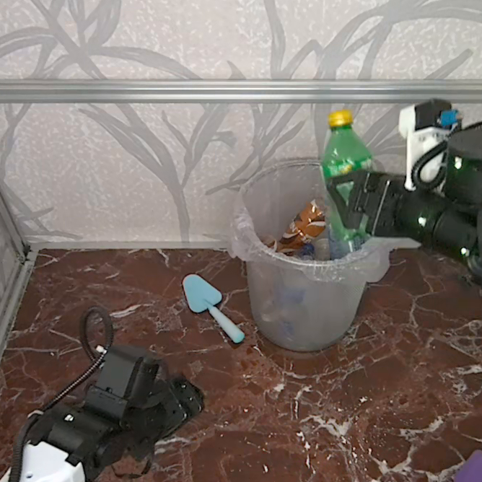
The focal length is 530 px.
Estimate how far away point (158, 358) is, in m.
0.64
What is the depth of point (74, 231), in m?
1.26
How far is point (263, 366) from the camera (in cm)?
103.6
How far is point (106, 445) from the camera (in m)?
0.55
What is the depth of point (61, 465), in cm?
52.0
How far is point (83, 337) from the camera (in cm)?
72.9
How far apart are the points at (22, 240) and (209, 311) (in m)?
0.51
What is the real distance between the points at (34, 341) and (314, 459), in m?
0.60
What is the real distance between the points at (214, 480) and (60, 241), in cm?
70.9
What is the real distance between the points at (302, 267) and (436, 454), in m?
0.42
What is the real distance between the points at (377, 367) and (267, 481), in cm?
31.3
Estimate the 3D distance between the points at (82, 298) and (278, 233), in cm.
44.7
